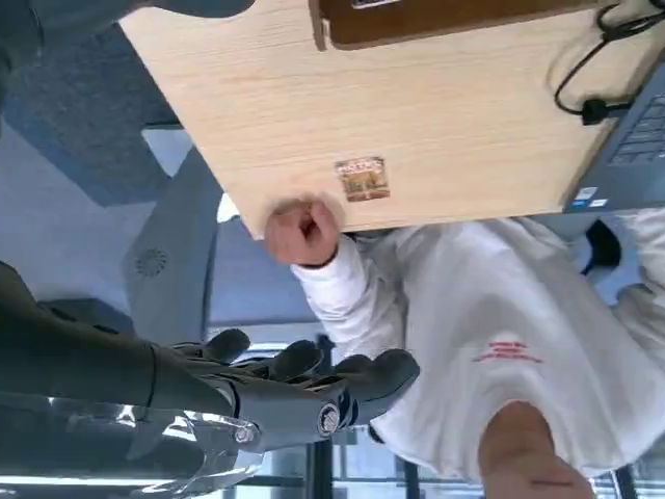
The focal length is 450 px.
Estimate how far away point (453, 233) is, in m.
0.892
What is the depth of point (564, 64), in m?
0.382
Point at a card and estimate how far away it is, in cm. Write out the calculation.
Pixel: (362, 177)
Edge pixels: (340, 183), (385, 175)
Span in pixels = √((385 - 340)² + (183 - 175)²) = 46 px
True span ≈ 5.4 cm
Distance from the camera = focal length · true span / span in pixels = 450 · 5.4 / 46 = 52.8 cm
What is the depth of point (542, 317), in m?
0.827
